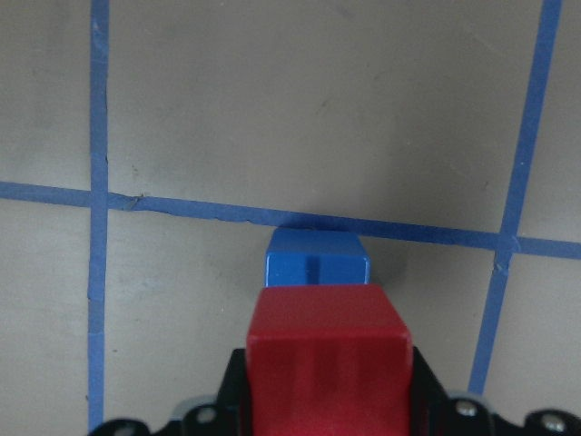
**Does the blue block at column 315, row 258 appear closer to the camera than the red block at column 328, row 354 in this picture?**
No

